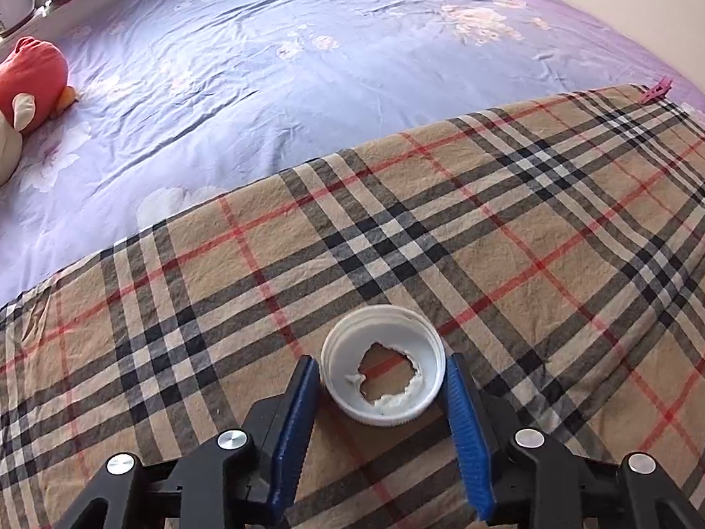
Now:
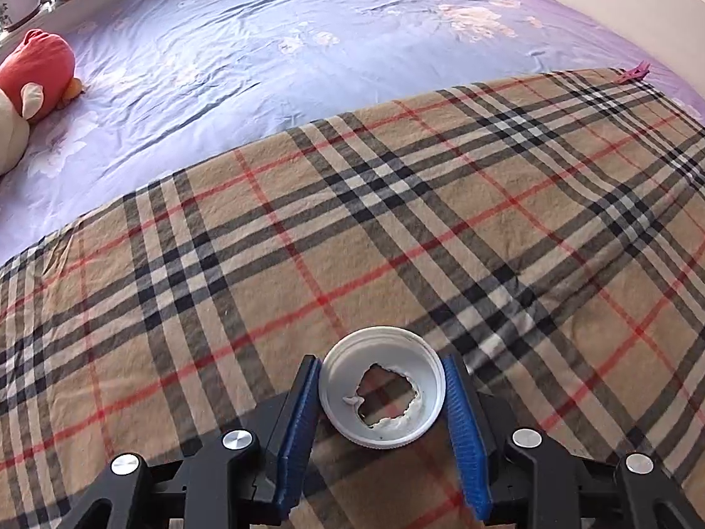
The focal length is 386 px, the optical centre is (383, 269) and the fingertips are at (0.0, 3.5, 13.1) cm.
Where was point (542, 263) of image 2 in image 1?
[571, 347]
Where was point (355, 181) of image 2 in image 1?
[359, 242]
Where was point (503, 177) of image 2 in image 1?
[528, 234]
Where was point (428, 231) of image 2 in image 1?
[444, 310]
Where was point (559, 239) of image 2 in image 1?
[590, 314]
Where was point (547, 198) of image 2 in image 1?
[577, 259]
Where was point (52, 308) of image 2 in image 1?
[34, 383]
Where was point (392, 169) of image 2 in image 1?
[402, 226]
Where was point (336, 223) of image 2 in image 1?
[338, 299]
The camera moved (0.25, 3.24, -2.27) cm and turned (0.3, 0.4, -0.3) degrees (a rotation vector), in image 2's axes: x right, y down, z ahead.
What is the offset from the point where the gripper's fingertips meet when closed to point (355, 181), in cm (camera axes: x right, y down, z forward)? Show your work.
Match in image 1: (359, 242)
Lens distortion: small
Corrected for the turn = (359, 242) rotated by (-0.3, -0.4, 0.3) degrees = (356, 244)
Parallax in y = 244 - 181 = 63 px
Pixels from centre = 244 - 269 = -25 px
Depth = (focal length × move down - pixels from centre × move ahead) / parallax = (386 × 3.24 - (-25) × (-2.27)) / 63 = (1250.64 - 56.75) / 63 = 1193.89 / 63 = 19.0 cm
Right of the camera = (x - centre x) × depth / focal length = (355 - 383) × 19.0 / 386 = -1.4 cm
Down from the camera = (y - centre y) × depth / focal length = (181 - 269) × 19.0 / 386 = -4.3 cm
Offset = (right, down, depth) - fingertips = (-1.4, -4.3, 19.0) - (0.0, 3.5, 13.1) = (-1.4, -7.8, 5.9) cm
Between the fingers? no
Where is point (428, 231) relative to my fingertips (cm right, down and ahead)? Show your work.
Match in image 1: (444, 310)
Lens distortion: small
Corrected for the turn = (444, 310) rotated by (-0.3, -0.4, 0.3) degrees = (441, 312)
Parallax in y = 312 - 231 = 81 px
Pixels from centre = 312 - 269 = 43 px
Depth = (focal length × move down - pixels from centre × move ahead) / parallax = (386 × 3.24 - 43 × (-2.27)) / 81 = (1250.64 - (-97.61)) / 81 = 1348.25 / 81 = 16.6 cm
Right of the camera = (x - centre x) × depth / focal length = (428 - 383) × 16.6 / 386 = 1.9 cm
Down from the camera = (y - centre y) × depth / focal length = (231 - 269) × 16.6 / 386 = -1.6 cm
Offset = (right, down, depth) - fingertips = (1.9, -1.6, 16.6) - (0.0, 3.5, 13.1) = (1.9, -5.1, 3.5) cm
Between the fingers? no
